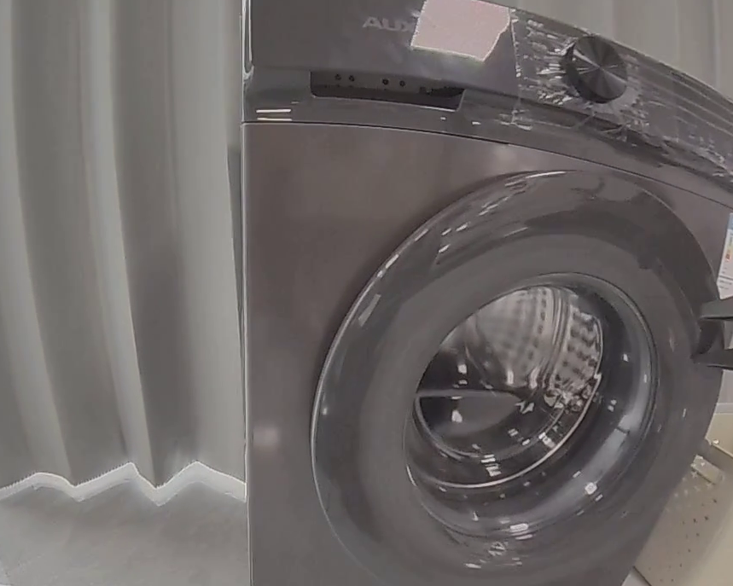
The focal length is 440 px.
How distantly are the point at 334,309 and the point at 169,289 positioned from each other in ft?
1.96

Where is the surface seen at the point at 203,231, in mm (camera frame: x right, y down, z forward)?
(-306, -128, 830)

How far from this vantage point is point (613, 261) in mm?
435

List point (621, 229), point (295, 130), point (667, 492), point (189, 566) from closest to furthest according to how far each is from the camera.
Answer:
point (295, 130) → point (621, 229) → point (667, 492) → point (189, 566)

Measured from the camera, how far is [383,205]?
0.37 m

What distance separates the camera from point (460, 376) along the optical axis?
0.48 metres

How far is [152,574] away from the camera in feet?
2.09

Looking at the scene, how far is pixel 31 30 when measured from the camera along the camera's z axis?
654mm

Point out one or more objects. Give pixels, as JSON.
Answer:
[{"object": "laundry basket", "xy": [724, 505]}]

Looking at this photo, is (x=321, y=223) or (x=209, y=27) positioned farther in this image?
(x=209, y=27)

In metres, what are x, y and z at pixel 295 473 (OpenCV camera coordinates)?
(-0.065, 0.172, 0.397)

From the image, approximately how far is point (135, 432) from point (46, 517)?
0.29 metres

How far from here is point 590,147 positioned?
392 millimetres

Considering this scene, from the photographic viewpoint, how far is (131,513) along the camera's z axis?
2.620 feet

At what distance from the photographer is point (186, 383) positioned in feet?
2.97

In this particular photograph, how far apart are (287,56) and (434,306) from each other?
0.23 metres

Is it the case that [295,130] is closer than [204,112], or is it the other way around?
[295,130]

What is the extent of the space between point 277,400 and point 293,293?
0.320ft
